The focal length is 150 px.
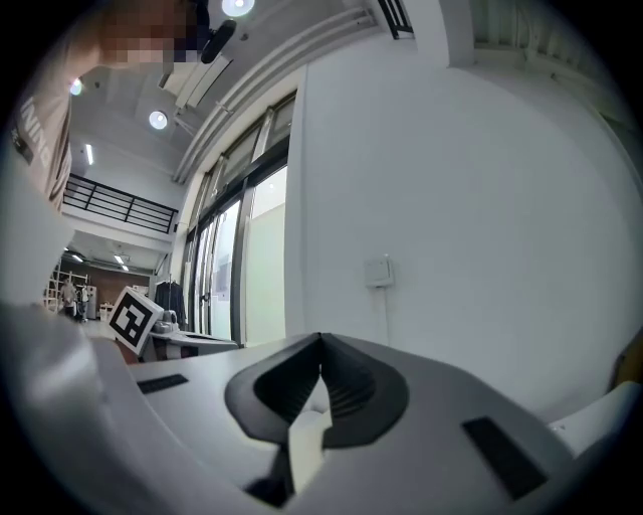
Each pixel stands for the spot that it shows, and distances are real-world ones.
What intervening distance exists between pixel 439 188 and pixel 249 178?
1.838m

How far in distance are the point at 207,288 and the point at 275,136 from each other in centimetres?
235.6

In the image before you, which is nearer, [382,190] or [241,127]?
[382,190]

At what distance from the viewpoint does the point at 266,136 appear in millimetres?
1895

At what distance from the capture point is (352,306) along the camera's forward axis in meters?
0.471

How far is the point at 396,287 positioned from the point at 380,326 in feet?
0.415

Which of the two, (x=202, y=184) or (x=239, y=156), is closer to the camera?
(x=239, y=156)

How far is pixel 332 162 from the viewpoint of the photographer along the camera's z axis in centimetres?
62.7

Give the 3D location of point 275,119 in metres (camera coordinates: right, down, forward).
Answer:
(-0.841, -2.494, 2.096)

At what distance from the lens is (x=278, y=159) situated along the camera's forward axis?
1366mm

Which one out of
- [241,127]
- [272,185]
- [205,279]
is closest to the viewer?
[272,185]

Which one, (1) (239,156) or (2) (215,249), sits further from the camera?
(1) (239,156)

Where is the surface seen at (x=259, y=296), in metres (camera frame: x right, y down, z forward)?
(-0.526, 0.319, 1.196)

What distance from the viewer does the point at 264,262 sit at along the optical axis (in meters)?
1.235

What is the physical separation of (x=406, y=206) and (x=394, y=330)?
38.1 centimetres

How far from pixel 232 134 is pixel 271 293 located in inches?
144.09

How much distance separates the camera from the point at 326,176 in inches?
24.73

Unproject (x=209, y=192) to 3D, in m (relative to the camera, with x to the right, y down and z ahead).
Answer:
(-2.341, -1.355, 2.572)

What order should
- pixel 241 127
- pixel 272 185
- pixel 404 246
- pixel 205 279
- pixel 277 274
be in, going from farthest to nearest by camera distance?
pixel 241 127, pixel 205 279, pixel 272 185, pixel 277 274, pixel 404 246

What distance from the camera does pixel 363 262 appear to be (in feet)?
1.575

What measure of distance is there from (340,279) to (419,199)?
1.210 feet

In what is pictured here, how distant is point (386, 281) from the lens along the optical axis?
411mm

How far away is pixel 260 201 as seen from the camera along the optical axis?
150.1 cm
